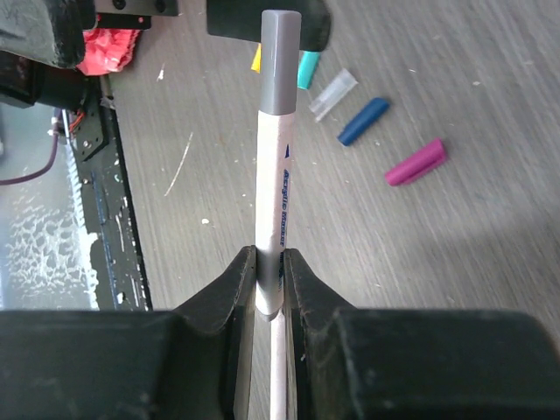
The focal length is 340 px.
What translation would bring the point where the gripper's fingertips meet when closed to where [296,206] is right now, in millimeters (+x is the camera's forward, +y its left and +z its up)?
(140, -20, 24)

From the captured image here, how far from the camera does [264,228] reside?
13.2cm

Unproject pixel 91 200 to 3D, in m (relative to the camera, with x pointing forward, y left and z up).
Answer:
(0.484, 0.261, 0.019)

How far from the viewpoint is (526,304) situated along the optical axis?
197mm

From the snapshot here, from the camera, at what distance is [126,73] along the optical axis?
448mm

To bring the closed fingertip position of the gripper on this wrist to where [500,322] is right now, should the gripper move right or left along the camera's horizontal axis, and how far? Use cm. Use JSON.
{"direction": "right", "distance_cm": 2.4}

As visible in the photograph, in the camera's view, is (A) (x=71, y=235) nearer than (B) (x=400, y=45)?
No

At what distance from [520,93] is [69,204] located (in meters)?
0.564

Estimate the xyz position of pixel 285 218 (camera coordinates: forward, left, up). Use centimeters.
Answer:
(13.4, -0.4, -0.2)

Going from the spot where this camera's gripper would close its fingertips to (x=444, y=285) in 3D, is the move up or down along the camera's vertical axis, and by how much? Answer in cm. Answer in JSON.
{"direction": "down", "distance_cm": 2.9}

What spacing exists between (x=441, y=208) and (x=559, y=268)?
0.227ft

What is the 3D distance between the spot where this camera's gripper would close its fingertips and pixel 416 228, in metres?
0.129

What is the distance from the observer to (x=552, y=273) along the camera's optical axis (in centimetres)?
19.0

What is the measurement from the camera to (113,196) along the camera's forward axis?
0.454m

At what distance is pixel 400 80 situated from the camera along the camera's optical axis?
242 millimetres

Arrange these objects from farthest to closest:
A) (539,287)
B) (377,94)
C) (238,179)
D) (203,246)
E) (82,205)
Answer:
1. (82,205)
2. (203,246)
3. (238,179)
4. (377,94)
5. (539,287)

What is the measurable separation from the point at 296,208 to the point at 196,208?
12.3 centimetres

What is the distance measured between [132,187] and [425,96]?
1.143 ft

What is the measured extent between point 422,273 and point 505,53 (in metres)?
0.145

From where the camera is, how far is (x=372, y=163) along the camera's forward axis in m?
0.252

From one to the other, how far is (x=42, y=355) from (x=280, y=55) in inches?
3.83

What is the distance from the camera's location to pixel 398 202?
240 millimetres

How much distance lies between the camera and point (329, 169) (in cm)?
27.2

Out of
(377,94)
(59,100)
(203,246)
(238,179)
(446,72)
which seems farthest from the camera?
(59,100)

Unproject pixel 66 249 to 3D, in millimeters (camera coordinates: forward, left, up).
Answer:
(524, 322, -55)

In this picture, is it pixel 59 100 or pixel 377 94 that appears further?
pixel 59 100
